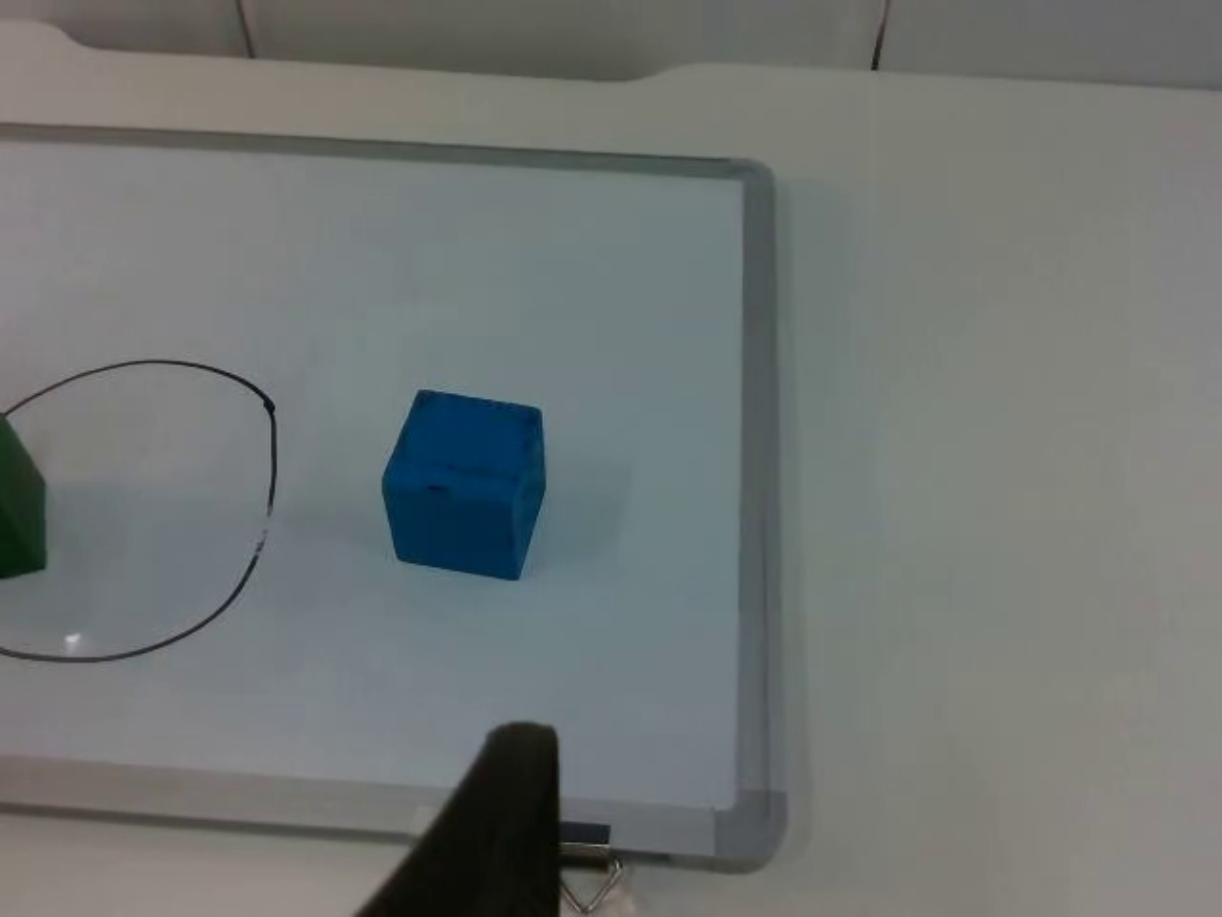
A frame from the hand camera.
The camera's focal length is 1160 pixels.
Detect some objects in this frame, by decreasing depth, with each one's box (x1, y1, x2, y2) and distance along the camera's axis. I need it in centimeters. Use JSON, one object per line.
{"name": "whiteboard", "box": [0, 136, 756, 821], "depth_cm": 57.6}
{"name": "blue cube", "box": [382, 390, 546, 581], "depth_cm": 42.6}

